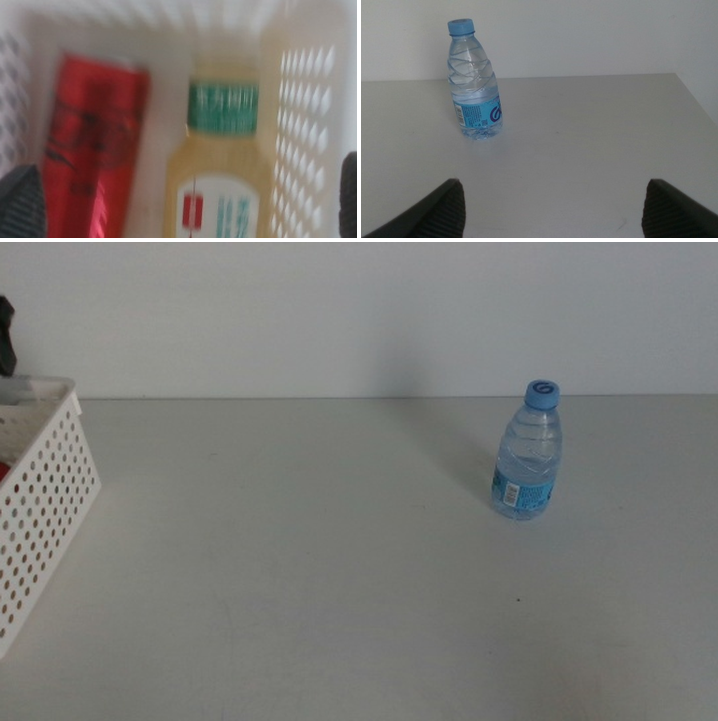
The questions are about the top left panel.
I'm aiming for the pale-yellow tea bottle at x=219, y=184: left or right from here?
right
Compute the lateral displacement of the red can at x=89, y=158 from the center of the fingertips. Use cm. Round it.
Estimate: 5cm to the left.
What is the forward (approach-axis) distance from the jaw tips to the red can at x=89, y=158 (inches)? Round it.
That'd be 5in.
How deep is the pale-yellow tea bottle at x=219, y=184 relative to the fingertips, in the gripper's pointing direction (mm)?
I'd say 109mm.
